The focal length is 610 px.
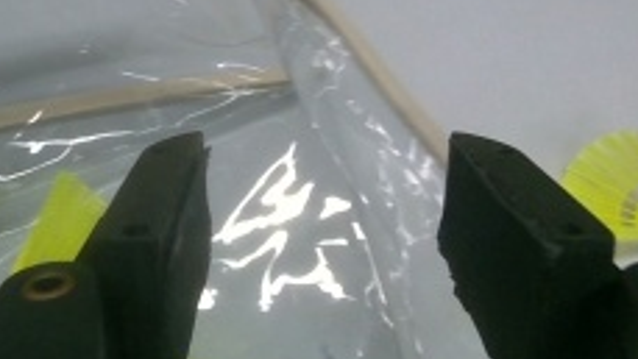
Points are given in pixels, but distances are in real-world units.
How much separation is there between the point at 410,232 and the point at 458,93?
0.318 ft

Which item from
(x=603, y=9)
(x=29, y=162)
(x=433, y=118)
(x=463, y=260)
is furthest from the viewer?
(x=603, y=9)

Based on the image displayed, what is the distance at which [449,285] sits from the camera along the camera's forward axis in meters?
0.329

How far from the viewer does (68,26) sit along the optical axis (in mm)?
320

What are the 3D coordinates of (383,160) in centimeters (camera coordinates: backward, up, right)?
(-34.6, 1.1, 3.5)

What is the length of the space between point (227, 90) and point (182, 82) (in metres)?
0.025

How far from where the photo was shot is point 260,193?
0.319 m

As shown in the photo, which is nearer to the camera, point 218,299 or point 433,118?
point 218,299

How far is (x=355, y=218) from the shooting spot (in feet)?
1.073

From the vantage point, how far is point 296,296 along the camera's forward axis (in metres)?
0.304

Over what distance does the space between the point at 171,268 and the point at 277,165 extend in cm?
25.4

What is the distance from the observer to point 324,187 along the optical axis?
0.328m

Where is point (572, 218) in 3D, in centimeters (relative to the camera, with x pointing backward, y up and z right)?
(-8.0, -0.5, 3.2)

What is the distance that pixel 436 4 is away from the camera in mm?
395

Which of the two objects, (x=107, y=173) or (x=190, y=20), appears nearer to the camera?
(x=107, y=173)

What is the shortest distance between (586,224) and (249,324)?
0.235 m

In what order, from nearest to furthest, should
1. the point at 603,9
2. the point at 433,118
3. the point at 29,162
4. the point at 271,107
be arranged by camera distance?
the point at 29,162 < the point at 271,107 < the point at 433,118 < the point at 603,9

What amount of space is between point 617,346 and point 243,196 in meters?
0.254

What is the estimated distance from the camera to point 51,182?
29.1 centimetres

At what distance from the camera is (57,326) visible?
0.061 metres

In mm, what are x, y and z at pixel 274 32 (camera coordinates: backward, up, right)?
(-353, 88, -27)

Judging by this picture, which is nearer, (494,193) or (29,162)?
(494,193)
